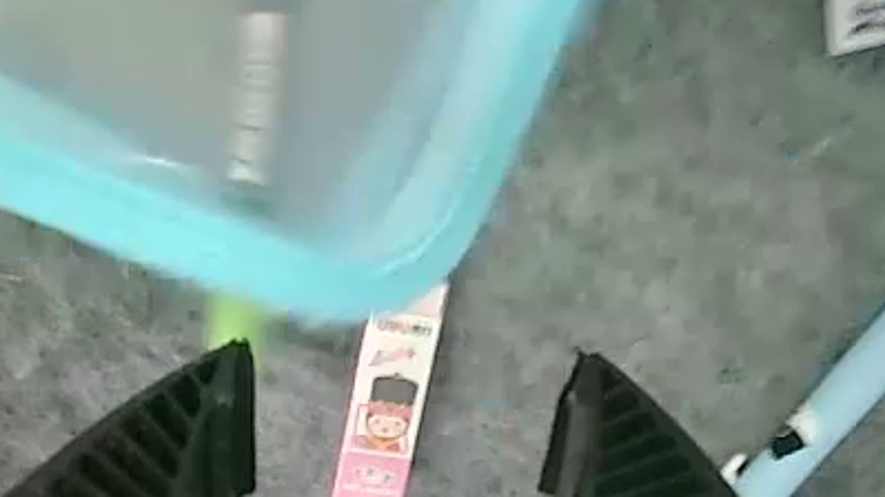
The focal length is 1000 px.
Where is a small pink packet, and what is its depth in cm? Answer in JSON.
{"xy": [391, 376], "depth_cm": 21.9}
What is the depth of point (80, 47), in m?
0.21
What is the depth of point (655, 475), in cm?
10.5
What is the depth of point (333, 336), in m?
0.23
